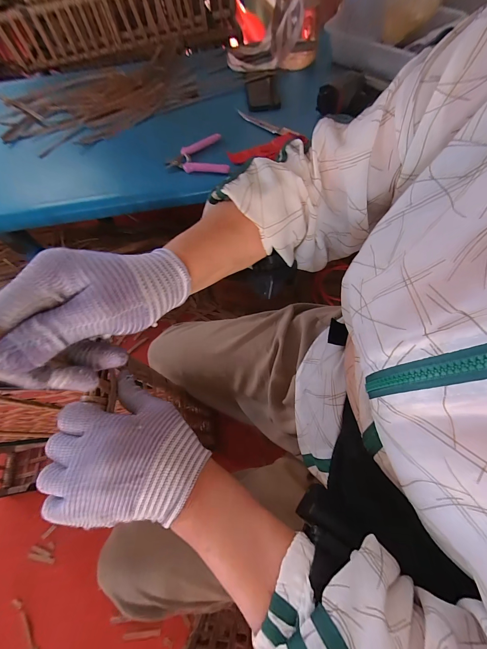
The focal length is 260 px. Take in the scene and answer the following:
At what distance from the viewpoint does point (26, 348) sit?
0.14 m

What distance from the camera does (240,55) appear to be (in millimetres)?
729

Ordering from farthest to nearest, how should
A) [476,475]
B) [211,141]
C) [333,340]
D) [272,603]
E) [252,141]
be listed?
[252,141] → [211,141] → [333,340] → [272,603] → [476,475]

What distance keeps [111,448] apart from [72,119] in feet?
2.81

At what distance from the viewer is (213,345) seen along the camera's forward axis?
1.651ft

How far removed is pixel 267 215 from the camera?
0.823ft

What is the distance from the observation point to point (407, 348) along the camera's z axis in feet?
0.53

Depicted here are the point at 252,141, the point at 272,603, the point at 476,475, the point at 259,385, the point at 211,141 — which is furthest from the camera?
the point at 252,141

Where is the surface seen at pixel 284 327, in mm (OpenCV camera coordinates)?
(72, 5, 458)

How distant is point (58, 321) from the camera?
15.1 centimetres

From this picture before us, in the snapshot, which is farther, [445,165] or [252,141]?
[252,141]

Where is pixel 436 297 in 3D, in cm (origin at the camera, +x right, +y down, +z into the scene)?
(12.0, -1.7, 16.2)

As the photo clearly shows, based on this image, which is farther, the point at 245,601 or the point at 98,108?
the point at 98,108

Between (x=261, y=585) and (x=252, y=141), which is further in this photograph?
(x=252, y=141)

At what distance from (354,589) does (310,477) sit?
0.21 meters

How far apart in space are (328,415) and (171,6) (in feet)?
4.26

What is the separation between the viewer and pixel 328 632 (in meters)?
0.15

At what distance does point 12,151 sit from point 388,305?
0.91 metres

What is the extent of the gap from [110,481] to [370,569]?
193mm

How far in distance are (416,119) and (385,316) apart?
0.15 m

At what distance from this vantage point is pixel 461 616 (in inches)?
6.80

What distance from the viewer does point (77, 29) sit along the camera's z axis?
2.752 feet

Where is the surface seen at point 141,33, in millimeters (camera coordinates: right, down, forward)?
(-336, -960, 862)
